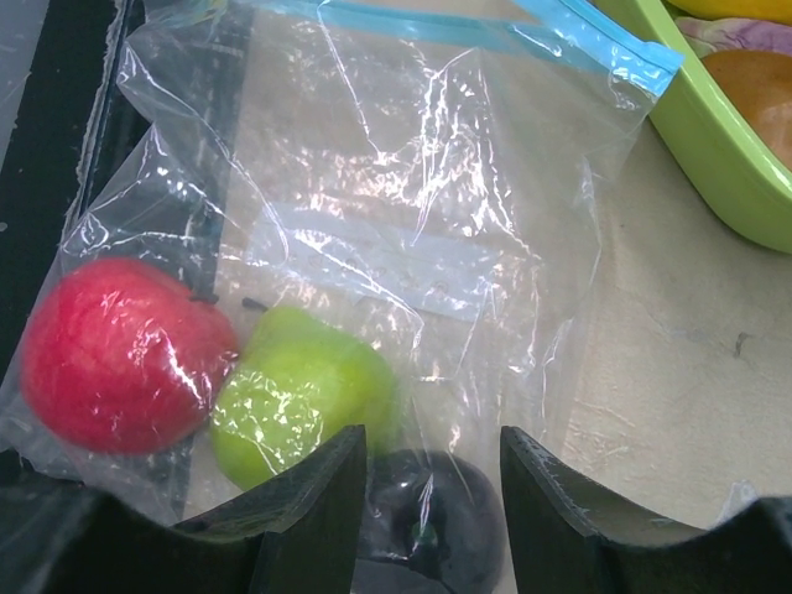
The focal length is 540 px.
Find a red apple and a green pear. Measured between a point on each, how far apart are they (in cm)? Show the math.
Red apple: at (130, 347), depth ≈ 19.0 cm
Green pear: at (312, 383), depth ≈ 19.2 cm
Difference across the image ≈ 6.6 cm
Depth difference = 19.2 - 19.0 = 0.2 cm
Distance = √(difference across the image² + depth difference²) = √(6.6² + 0.2²) = 6.6 cm
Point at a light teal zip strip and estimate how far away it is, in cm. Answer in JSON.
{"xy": [640, 62], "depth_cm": 18.3}
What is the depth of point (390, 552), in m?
0.179
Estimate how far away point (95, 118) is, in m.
0.296
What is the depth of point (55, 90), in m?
0.301
